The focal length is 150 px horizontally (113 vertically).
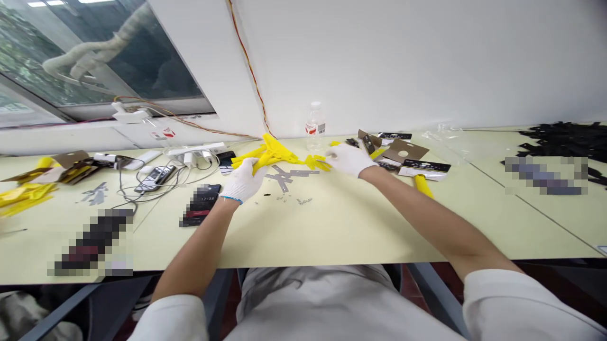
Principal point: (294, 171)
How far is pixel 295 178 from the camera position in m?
0.50

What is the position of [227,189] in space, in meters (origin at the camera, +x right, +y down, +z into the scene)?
(-0.148, 0.054, 0.334)

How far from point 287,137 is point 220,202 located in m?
0.50

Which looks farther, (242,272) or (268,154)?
(242,272)

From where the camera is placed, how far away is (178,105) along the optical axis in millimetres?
647

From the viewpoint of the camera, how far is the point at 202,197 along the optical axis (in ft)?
1.46

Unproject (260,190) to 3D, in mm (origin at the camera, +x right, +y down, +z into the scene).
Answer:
(-105, 79, 470)

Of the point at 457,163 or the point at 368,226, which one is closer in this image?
the point at 368,226

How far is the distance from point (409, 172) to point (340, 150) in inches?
10.28

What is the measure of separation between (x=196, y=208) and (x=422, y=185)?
0.66 meters

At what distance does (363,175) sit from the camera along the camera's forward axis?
337mm

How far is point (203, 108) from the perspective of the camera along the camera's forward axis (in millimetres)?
652

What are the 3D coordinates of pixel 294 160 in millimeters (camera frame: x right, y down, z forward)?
(1, -53, 554)

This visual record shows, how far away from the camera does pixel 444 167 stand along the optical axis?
0.44 meters

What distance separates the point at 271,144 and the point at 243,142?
35.6 cm

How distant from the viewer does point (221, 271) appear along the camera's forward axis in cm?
37.9

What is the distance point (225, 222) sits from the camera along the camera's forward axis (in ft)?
1.01

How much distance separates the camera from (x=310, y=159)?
1.861ft

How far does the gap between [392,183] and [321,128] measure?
0.33m

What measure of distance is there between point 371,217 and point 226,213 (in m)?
0.33
